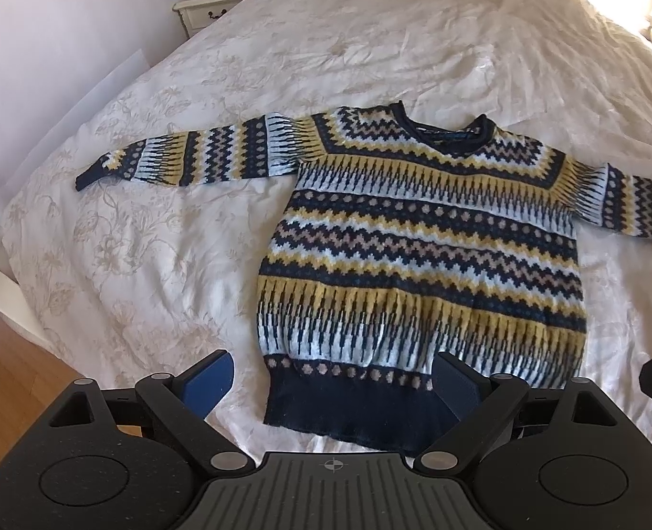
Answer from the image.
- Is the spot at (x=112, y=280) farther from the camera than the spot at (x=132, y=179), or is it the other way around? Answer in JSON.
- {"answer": "spot at (x=132, y=179)"}
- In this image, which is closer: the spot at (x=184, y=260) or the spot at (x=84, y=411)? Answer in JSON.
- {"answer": "spot at (x=84, y=411)"}
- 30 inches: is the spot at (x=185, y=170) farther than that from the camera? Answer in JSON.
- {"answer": false}
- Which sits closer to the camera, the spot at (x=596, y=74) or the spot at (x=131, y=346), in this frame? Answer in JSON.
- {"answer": "spot at (x=131, y=346)"}
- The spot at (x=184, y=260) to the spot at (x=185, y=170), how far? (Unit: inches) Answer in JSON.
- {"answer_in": 7.2}
